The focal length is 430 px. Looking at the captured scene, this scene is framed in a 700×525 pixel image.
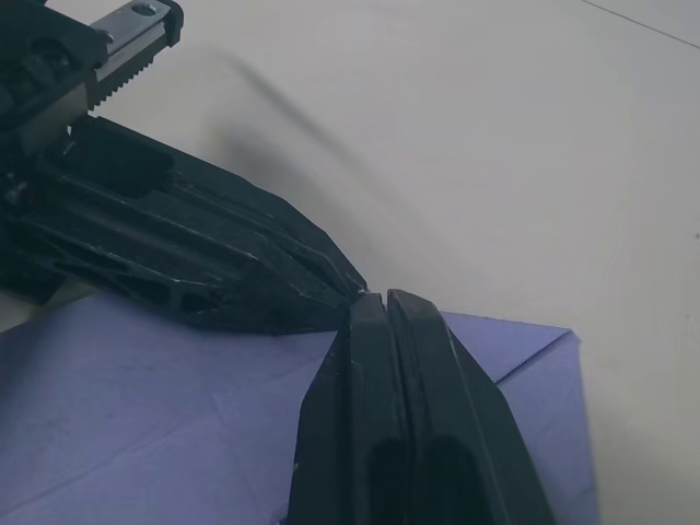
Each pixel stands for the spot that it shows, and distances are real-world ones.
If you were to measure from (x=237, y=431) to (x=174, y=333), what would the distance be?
27 millimetres

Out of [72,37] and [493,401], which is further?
[72,37]

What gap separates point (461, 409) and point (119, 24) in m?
0.117

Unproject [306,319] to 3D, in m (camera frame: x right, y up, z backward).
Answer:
(-0.010, -0.014, -0.100)

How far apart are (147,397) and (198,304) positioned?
0.022m

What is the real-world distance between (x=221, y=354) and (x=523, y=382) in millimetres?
68

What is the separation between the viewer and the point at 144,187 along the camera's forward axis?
0.305 ft

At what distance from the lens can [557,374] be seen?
0.097 meters

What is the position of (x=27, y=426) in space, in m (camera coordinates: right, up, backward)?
(-0.067, -0.035, -0.088)

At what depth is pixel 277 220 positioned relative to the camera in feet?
0.318

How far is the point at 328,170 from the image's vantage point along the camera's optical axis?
15.7 cm

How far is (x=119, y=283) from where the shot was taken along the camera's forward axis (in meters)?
0.094

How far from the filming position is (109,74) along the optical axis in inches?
3.96

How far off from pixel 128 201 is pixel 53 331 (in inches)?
1.53

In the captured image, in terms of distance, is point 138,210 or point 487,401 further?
point 138,210

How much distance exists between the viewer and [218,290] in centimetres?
9.1

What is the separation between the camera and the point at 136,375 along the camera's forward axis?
0.093 metres

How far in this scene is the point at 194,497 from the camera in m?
0.081

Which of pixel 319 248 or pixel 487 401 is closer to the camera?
pixel 487 401

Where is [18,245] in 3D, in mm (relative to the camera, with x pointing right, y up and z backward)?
(-73, 3, -93)

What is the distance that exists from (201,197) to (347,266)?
36 mm
